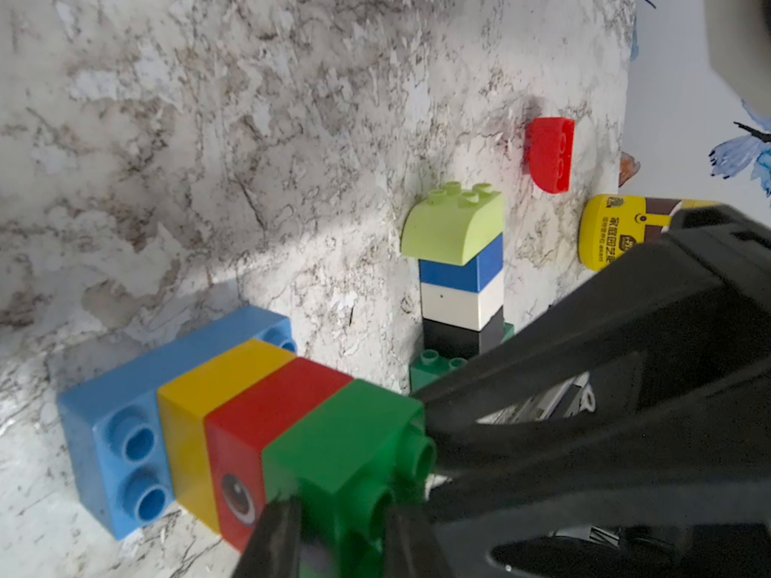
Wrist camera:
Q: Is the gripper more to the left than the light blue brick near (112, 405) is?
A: nope
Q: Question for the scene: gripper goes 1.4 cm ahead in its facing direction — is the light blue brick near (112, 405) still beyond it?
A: yep
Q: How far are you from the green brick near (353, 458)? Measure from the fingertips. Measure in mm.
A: 12
